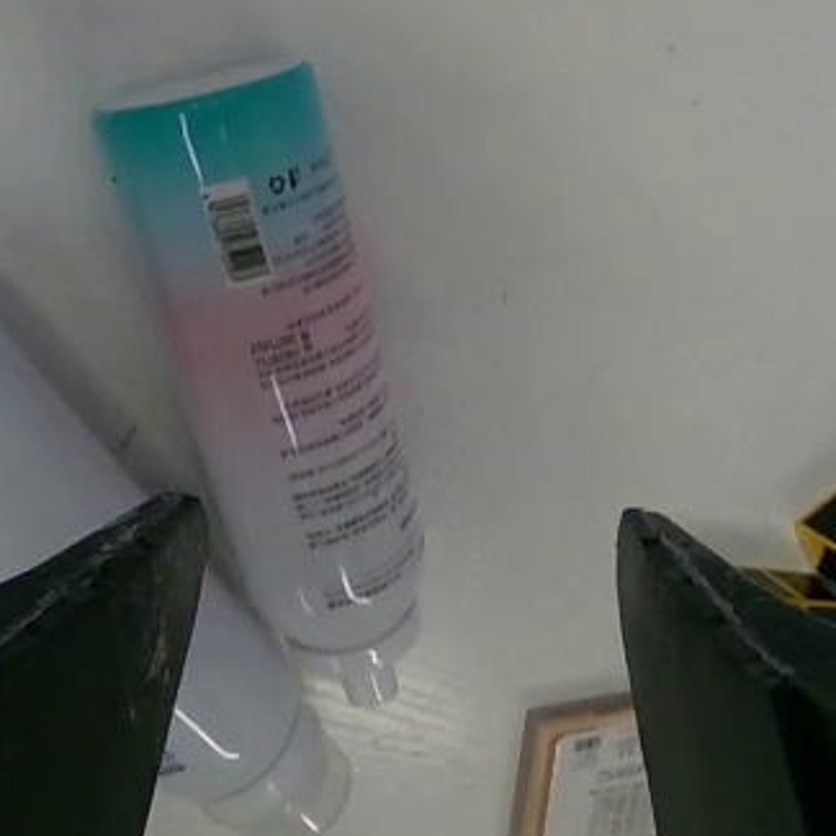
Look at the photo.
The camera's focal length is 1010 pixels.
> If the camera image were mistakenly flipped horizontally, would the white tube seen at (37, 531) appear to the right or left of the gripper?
Right
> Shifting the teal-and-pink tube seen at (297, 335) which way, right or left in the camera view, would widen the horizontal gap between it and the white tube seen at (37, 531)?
Right
